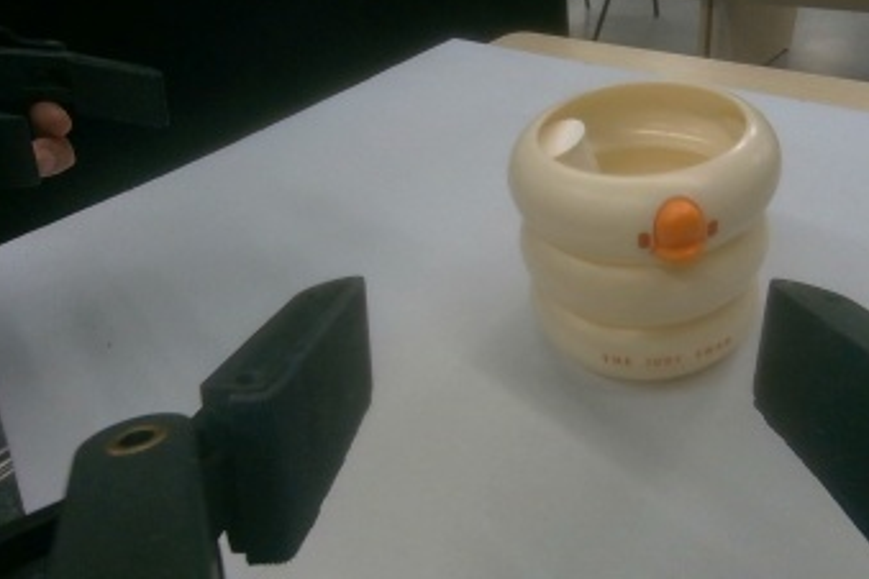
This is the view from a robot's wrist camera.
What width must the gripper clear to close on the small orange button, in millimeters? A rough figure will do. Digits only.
16
